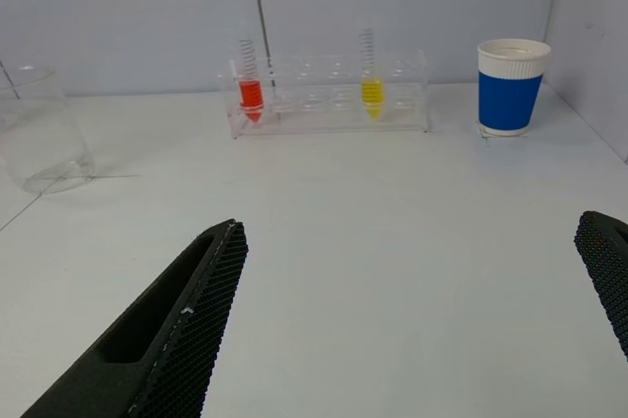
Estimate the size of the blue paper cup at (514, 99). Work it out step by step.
Actual size ~ 10.9 cm
Opposite edges: (514, 39), (514, 135)
Size in pixels = 135 - 39 = 96 px
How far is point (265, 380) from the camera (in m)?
0.254
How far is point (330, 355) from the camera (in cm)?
26.6
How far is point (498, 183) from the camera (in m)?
0.423
